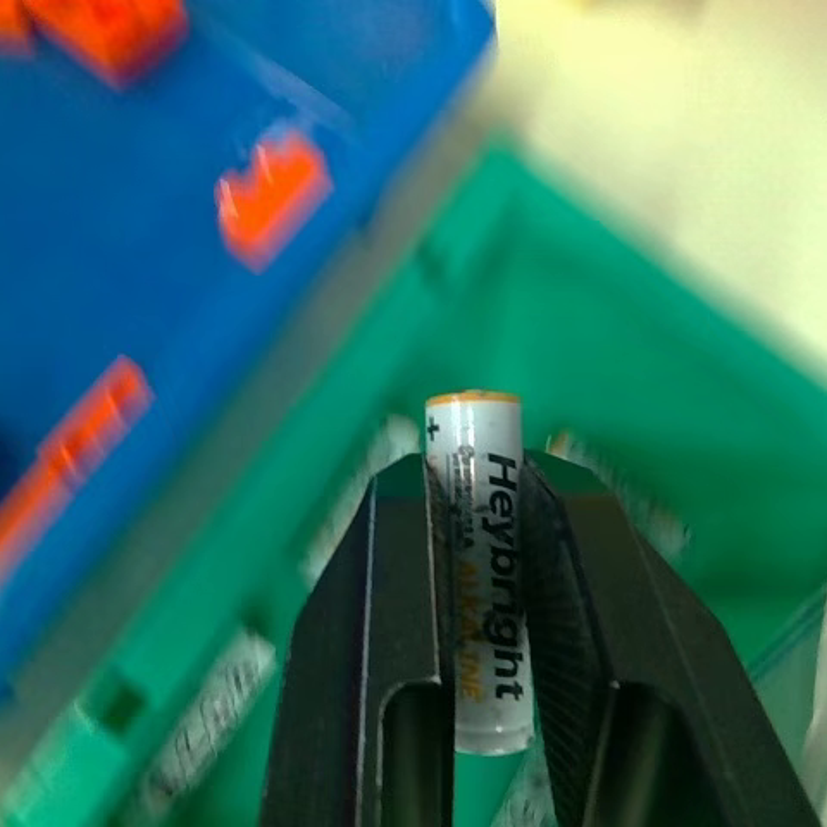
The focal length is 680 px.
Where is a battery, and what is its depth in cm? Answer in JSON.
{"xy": [472, 426], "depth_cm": 9.1}
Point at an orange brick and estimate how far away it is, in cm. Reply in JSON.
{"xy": [116, 35], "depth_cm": 19.4}
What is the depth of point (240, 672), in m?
0.155
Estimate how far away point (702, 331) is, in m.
0.143
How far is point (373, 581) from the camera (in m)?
0.067
